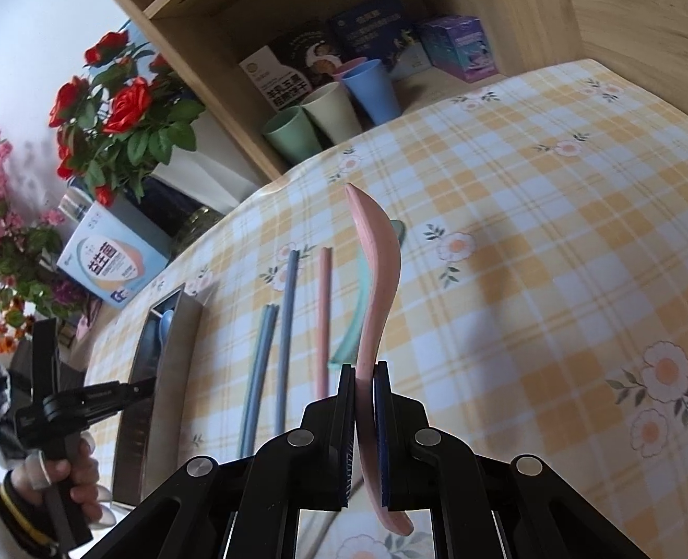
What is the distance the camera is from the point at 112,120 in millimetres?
283

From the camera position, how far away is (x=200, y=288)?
42.7 cm

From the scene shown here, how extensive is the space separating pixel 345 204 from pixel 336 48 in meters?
0.376

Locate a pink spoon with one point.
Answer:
[377,276]

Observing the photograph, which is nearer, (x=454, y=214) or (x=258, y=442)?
(x=258, y=442)

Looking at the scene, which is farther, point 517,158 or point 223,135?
point 223,135

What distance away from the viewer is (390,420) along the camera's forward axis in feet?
0.268

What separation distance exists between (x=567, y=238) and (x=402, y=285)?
131 millimetres

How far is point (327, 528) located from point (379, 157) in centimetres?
38.5

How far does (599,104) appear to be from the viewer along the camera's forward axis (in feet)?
0.808

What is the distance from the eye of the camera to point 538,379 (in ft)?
0.492

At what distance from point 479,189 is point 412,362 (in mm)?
166

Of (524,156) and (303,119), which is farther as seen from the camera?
(303,119)

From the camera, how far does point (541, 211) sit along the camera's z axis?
215 millimetres

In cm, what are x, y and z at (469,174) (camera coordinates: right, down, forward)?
(11.8, -10.2, 28.1)

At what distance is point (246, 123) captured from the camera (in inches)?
16.05

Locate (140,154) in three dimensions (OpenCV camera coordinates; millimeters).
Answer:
(-270, -168, 341)

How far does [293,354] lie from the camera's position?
263mm
